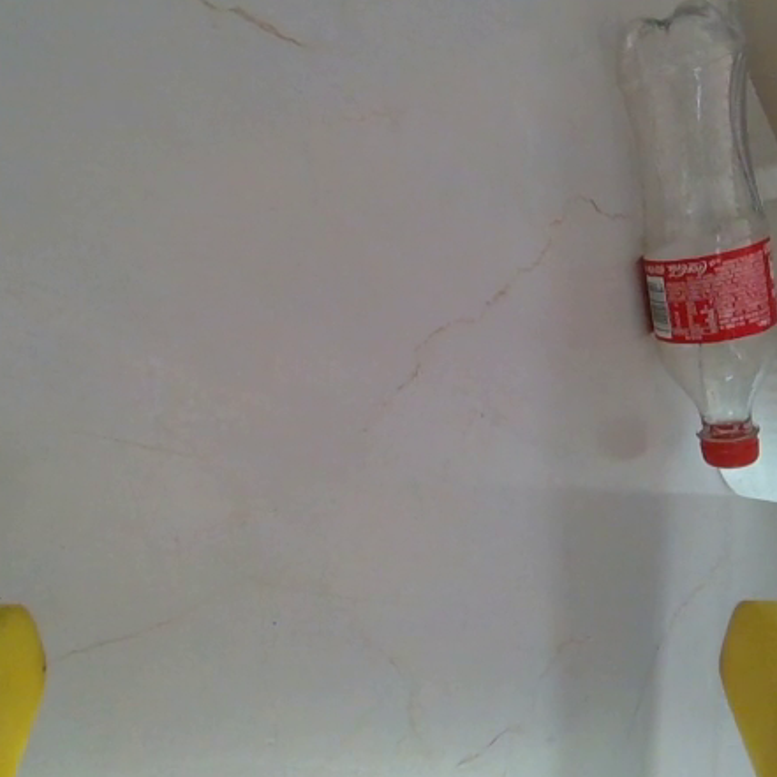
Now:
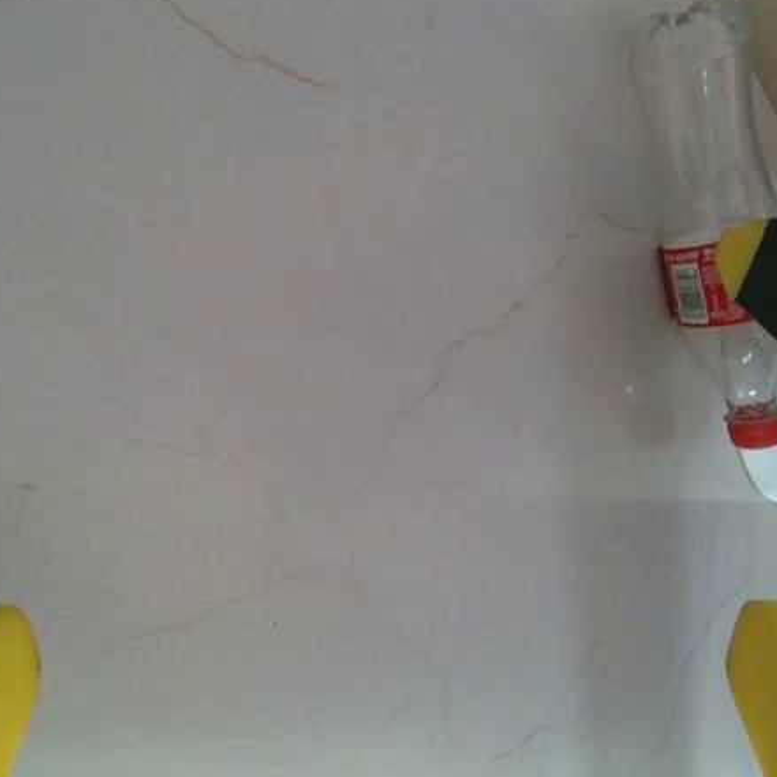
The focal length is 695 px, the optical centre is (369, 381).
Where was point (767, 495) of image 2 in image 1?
[736, 491]
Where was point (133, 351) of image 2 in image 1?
[83, 333]
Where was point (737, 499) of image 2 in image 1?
[708, 495]
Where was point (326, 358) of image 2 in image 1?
[299, 345]
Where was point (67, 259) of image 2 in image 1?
[9, 227]
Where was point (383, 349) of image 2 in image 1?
[360, 337]
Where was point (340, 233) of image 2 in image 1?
[318, 209]
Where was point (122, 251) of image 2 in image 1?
[73, 219]
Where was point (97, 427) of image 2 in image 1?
[40, 417]
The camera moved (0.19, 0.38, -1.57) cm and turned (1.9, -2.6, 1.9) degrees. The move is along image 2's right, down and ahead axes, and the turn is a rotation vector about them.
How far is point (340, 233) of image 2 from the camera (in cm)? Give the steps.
In image 1: (318, 209)
Lens distortion: small
Without the rotation = (318, 209) rotated by (-1.9, 2.6, -1.9) degrees = (345, 235)
Shift in x = 345 − 340 = 5 px, too small to triangulate
Depth ≈ 22.4 cm
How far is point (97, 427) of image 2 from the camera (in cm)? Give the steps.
In image 1: (40, 417)
Lens distortion: small
Without the rotation = (40, 417) rotated by (-1.9, 2.6, -1.9) degrees = (79, 449)
Shift in y = 449 − 427 = 22 px
Pixels from centre = 449 − 381 = 68 px
Depth = (focal length × move down − pixels from centre × move ahead) ÷ shift = (695 × 0.38 − 68 × (-1.57)) ÷ 22 = (264.1 − (-106.76)) ÷ 22 = 370.86 ÷ 22 = 16.9 cm
